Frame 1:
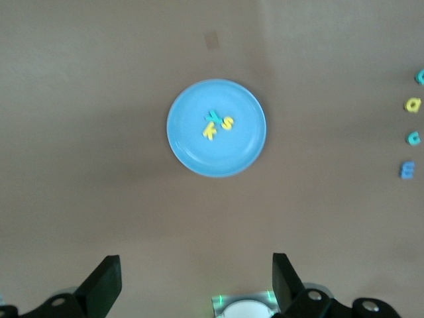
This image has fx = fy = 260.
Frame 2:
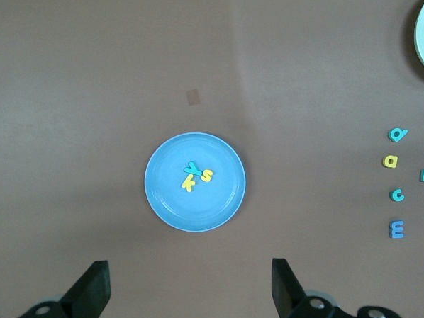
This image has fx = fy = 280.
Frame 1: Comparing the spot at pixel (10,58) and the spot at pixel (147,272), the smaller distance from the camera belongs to the spot at pixel (10,58).
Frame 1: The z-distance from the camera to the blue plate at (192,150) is 54.4cm.
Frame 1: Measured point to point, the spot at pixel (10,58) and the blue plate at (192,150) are 39.2cm apart.
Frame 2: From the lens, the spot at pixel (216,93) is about 54.5cm away.
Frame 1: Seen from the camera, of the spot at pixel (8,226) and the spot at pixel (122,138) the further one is the spot at pixel (8,226).
